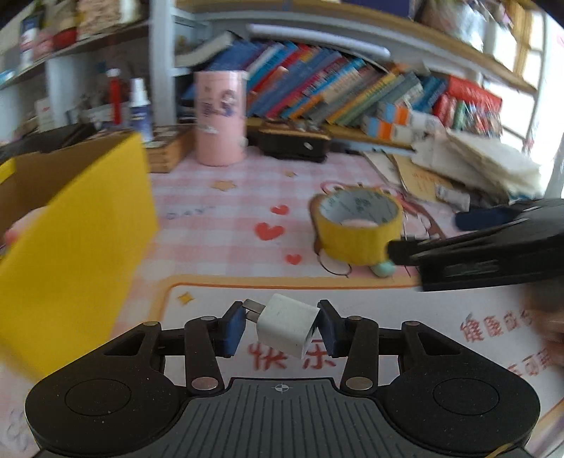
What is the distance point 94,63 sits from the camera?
0.55 meters

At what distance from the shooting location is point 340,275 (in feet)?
0.81

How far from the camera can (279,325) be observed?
0.12 metres

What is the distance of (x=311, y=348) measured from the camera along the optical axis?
18.6 cm

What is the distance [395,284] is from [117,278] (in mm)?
257

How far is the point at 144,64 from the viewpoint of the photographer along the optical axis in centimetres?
56.2

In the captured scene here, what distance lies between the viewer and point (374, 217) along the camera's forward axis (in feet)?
0.91

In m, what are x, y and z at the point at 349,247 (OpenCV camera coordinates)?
(0.061, 0.004, 0.241)

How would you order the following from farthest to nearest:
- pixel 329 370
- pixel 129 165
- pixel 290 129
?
1. pixel 290 129
2. pixel 129 165
3. pixel 329 370

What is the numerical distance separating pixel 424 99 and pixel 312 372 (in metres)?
0.64

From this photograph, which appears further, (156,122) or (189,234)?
(156,122)

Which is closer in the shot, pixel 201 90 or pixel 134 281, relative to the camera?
pixel 134 281

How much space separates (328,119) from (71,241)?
564mm

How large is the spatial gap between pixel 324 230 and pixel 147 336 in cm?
19.9

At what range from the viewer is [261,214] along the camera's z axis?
0.32 meters

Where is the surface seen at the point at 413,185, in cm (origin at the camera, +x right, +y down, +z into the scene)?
(22.6, -9.9, 41.1)

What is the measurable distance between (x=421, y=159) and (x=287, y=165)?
0.29 m

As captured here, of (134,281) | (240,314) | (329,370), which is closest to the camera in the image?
(240,314)

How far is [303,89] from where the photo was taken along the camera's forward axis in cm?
51.2

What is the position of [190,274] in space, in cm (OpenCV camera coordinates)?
(-8.6, 2.9, 23.3)

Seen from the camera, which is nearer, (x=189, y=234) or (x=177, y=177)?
(x=189, y=234)

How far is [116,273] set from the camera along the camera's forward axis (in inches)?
7.38

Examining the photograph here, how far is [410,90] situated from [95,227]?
0.65 meters
